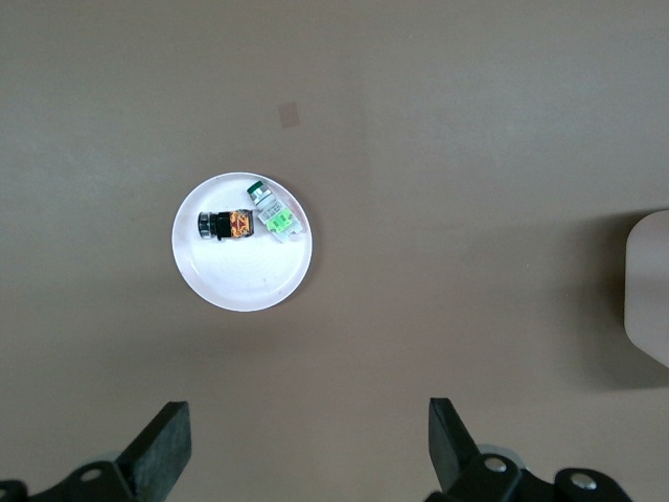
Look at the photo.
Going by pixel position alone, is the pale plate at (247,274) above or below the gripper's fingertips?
above
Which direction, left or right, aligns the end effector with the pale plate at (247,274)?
left
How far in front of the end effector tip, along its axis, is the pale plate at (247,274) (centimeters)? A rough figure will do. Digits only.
39
